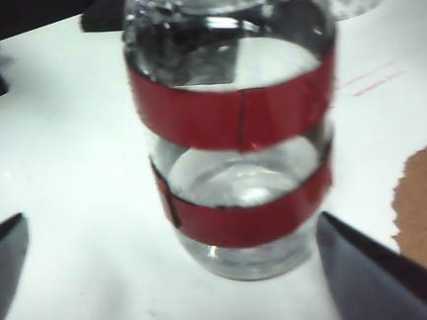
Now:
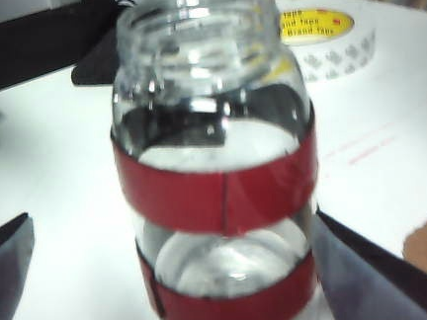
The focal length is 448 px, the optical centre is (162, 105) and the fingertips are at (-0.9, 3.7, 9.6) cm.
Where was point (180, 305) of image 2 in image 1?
[195, 214]
